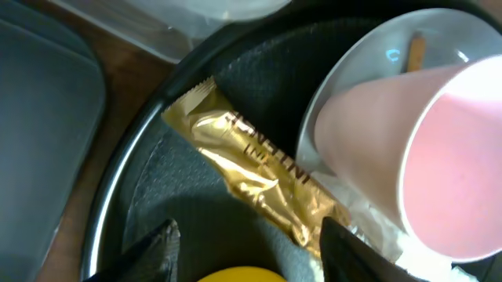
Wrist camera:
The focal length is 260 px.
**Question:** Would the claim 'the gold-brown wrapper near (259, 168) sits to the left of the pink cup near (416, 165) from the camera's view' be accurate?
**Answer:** Yes

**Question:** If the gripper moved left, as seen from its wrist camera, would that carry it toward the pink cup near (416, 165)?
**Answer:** No

